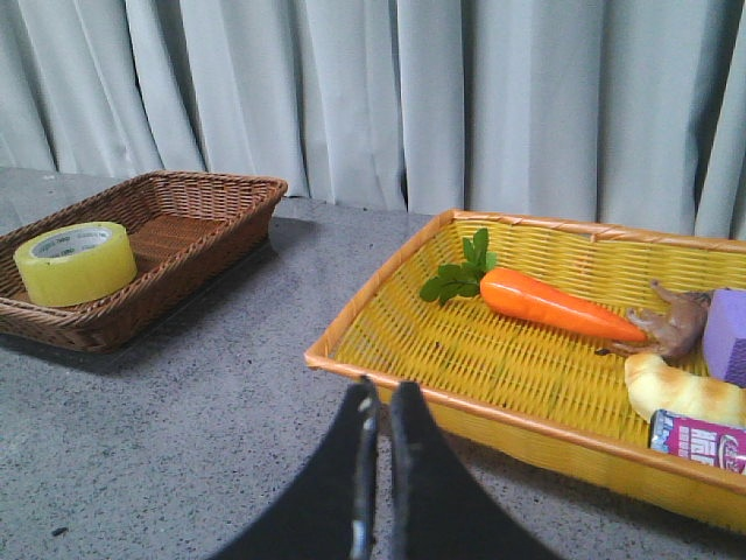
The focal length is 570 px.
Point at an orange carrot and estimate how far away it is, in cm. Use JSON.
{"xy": [514, 294], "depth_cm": 50.0}
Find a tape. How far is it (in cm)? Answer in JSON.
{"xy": [78, 263], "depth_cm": 58.3}
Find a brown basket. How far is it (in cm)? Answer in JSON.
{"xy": [190, 222], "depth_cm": 78.5}
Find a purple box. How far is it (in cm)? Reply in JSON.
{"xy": [724, 338], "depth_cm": 40.3}
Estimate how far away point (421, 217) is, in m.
0.754
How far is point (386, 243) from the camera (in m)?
0.696
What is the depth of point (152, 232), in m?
0.763
